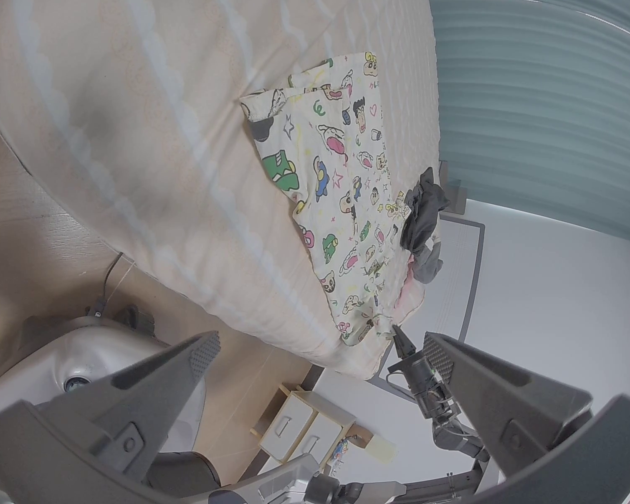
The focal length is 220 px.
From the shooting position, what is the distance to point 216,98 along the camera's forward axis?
0.139 meters

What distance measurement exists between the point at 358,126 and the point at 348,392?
1506 mm

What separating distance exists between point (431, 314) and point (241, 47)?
1595 millimetres

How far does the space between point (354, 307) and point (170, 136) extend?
455mm

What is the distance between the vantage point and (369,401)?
1227mm

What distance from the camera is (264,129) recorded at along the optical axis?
0.542 ft

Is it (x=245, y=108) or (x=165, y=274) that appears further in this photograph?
(x=165, y=274)

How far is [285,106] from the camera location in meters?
0.180

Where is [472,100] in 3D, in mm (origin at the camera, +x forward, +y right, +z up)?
(1047, 1081, 1011)

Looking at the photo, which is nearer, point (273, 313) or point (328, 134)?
point (328, 134)

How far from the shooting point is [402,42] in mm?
400

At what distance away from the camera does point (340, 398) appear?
4.267 ft

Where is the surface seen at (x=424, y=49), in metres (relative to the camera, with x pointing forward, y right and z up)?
(0.583, 0.441, 0.805)

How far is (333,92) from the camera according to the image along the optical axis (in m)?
0.231

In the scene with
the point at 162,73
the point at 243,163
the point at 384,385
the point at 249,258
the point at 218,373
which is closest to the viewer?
the point at 162,73

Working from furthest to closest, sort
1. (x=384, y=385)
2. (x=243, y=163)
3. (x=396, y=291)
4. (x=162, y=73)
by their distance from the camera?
(x=384, y=385) → (x=396, y=291) → (x=243, y=163) → (x=162, y=73)

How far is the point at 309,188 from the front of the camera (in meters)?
0.241

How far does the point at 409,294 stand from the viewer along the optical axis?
1.081 meters

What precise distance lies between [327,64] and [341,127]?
0.084 meters

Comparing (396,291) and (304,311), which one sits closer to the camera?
(304,311)

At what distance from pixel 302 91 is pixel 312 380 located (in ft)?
5.348

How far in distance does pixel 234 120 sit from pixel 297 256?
0.179m

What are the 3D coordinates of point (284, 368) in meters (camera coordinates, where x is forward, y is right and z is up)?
(1.228, -0.184, -0.705)
